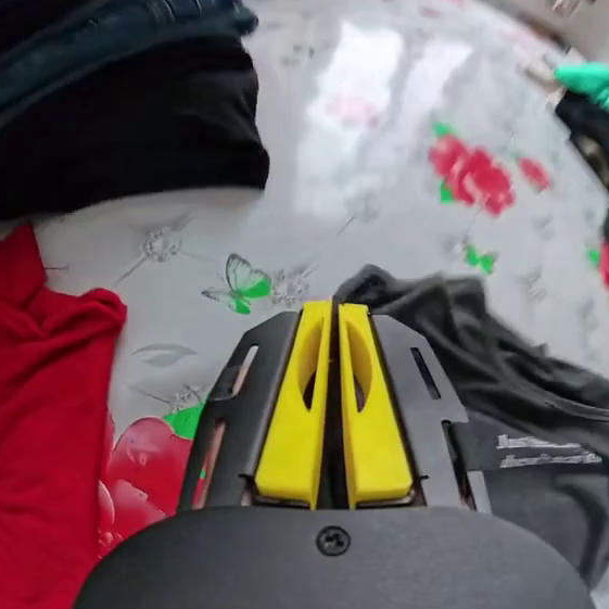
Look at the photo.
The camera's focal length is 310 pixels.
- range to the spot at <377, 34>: 0.469 metres
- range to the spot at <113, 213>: 0.249 metres
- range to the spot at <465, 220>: 0.319 metres
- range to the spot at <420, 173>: 0.331 metres
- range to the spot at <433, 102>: 0.401 metres
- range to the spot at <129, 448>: 0.190 metres
